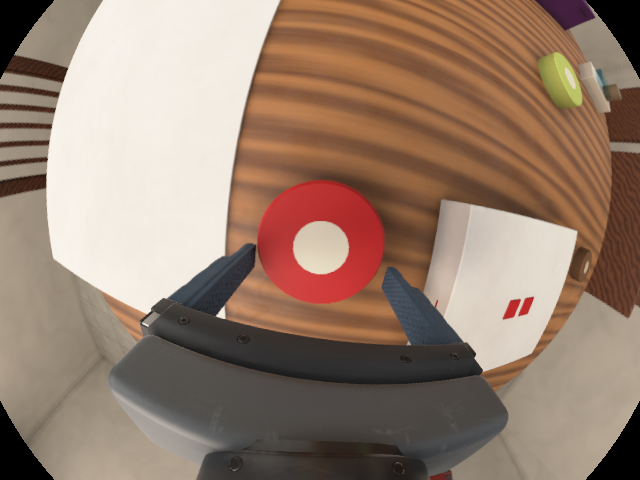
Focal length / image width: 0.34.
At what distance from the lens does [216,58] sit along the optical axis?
17.4cm

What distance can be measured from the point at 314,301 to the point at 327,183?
0.108 metres

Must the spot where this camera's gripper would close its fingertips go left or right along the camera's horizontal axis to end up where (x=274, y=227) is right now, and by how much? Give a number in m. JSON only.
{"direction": "left", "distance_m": 0.039}

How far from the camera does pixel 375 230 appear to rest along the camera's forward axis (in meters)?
0.180

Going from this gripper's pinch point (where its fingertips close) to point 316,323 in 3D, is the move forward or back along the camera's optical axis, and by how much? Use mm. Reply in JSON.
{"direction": "forward", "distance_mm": 56}

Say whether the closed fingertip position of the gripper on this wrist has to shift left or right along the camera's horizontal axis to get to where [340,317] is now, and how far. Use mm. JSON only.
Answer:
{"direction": "right", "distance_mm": 25}

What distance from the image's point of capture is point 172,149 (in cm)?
20.4

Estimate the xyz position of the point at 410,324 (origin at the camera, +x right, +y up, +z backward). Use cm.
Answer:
(6.3, -5.8, -13.2)

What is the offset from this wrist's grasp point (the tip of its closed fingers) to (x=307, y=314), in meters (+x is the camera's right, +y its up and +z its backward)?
(-0.016, -0.067, -0.053)

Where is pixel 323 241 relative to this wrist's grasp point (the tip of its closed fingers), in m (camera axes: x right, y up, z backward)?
(0.002, 0.025, 0.023)

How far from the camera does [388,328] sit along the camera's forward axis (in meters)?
0.265

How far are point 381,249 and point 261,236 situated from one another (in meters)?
0.106

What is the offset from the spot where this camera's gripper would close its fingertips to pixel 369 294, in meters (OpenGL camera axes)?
(0.059, -0.040, -0.045)

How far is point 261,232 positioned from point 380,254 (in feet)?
0.348

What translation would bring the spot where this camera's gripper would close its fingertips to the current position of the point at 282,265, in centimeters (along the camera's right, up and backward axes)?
(-3.4, 0.4, 1.7)

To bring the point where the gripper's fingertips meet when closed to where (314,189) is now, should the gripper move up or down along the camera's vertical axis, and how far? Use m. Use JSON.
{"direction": "up", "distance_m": 0.067}

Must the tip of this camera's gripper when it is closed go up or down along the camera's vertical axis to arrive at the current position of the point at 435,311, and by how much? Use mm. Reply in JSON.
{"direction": "down", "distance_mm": 22}

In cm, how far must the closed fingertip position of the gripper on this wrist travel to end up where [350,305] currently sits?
8.2

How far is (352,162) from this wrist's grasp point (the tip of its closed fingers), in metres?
0.112

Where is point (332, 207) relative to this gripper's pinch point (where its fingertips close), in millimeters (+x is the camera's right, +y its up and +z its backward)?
(10, 53, 31)
